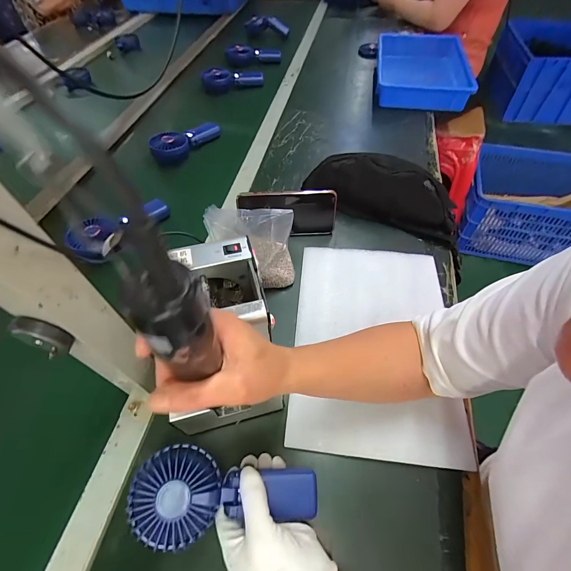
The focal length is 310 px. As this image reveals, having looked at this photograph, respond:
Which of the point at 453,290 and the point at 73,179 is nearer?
the point at 453,290

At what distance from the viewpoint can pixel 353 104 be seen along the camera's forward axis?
2.892ft

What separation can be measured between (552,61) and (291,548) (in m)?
2.393

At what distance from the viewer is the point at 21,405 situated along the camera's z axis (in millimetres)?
533

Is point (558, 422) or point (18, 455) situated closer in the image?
point (558, 422)

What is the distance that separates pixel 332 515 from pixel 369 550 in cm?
4.7

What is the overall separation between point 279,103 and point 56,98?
0.662 meters

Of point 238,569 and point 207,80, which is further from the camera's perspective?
point 207,80

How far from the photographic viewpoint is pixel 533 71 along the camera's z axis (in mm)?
1694

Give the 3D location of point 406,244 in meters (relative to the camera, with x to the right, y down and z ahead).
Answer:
(0.220, -0.075, 0.574)

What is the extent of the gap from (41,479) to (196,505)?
0.390 metres

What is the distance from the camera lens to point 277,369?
0.251 meters

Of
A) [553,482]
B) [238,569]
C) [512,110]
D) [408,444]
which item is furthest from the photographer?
[512,110]

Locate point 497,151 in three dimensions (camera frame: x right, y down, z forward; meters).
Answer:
(0.946, -0.596, 1.403)

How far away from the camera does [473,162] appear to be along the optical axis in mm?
1120

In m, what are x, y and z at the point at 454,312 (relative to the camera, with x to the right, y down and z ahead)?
(0.171, 0.028, 0.319)

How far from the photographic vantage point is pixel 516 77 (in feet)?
5.848

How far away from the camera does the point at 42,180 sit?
942 mm

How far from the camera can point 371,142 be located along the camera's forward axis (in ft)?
2.537

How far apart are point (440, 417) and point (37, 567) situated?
23.33 inches

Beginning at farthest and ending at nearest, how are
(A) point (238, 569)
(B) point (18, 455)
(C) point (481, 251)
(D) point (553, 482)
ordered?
1. (C) point (481, 251)
2. (B) point (18, 455)
3. (A) point (238, 569)
4. (D) point (553, 482)

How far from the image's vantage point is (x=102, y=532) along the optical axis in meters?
0.335

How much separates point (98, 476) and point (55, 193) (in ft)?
1.724
